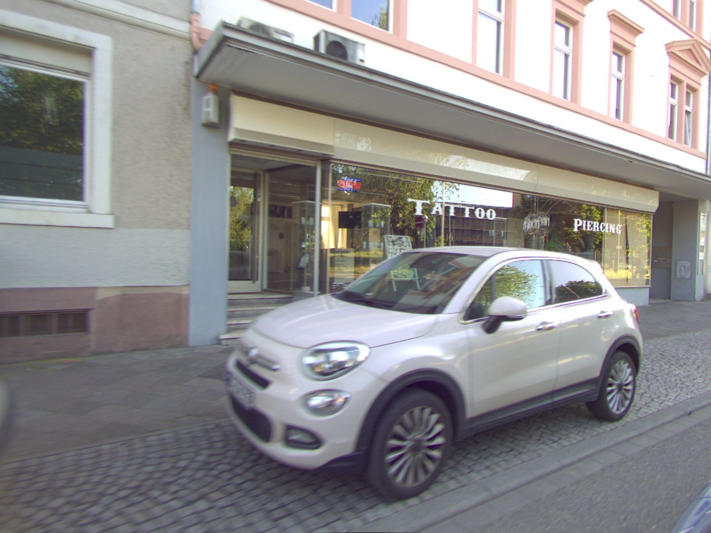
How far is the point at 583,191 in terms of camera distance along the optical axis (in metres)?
11.0

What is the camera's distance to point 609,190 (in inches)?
452

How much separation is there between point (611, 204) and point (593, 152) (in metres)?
3.20

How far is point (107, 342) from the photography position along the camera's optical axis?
5.70 m

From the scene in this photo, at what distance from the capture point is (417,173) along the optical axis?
8249mm

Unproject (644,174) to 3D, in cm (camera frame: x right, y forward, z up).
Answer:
(800, 1190, 245)

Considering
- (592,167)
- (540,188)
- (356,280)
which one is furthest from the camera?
(592,167)

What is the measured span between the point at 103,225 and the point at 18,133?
20.6 ft

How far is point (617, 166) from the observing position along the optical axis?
434 inches

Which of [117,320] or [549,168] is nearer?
[117,320]

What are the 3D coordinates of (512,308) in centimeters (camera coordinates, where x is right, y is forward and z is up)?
(139, 386, -36)

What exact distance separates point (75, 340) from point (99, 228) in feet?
4.44

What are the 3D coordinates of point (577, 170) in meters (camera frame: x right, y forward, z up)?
(5.53, 10.76, 2.30)

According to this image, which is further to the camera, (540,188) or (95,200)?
(540,188)

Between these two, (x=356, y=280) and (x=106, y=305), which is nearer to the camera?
(x=356, y=280)

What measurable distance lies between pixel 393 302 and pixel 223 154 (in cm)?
412

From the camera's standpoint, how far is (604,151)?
945 centimetres

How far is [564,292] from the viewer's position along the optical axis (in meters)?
4.37

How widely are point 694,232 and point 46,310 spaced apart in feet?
61.5

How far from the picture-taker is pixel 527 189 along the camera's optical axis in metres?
9.94

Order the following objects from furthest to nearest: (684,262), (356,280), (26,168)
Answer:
(684,262)
(26,168)
(356,280)

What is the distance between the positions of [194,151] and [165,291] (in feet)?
6.26

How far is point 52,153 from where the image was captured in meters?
5.62
